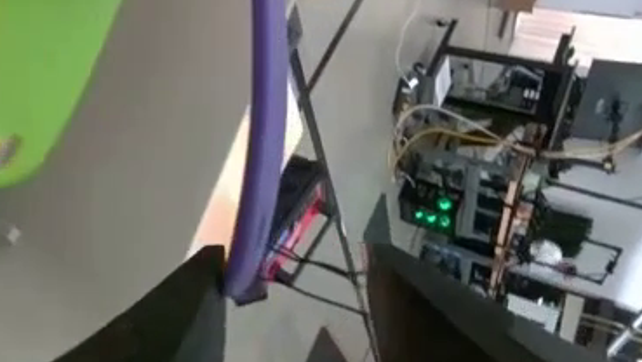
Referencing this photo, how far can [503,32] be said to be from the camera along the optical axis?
5.241 meters

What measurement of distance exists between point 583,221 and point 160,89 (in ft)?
17.040

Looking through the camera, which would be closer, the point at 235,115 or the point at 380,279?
the point at 380,279

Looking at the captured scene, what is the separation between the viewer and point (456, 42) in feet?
14.466

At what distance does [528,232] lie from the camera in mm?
4904

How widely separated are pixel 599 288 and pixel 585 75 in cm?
217.6

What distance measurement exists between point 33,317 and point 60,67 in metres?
0.070

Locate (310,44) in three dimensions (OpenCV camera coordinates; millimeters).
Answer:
(-52, -572, 2355)

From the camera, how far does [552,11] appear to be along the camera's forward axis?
524.6 cm

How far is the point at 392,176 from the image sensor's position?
4.208m

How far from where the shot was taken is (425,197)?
4619 mm

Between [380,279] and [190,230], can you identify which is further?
[190,230]

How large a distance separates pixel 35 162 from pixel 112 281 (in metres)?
0.053

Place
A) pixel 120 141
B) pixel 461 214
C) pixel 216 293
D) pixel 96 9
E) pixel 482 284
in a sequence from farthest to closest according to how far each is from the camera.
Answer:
pixel 482 284 > pixel 461 214 > pixel 120 141 > pixel 96 9 > pixel 216 293

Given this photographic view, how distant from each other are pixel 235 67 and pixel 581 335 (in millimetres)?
5656

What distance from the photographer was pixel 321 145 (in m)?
2.783

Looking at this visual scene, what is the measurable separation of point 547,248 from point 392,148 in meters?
1.801

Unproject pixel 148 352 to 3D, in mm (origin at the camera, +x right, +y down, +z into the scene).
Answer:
(-20, 20, 62)

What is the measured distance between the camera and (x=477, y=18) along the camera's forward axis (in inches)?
203.40

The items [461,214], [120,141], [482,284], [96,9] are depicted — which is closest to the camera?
[96,9]

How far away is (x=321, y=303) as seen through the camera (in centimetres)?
326.4

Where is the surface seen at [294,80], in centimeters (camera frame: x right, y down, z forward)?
(-11.5, -41.1, 230.5)

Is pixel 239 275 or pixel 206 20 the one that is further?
pixel 206 20
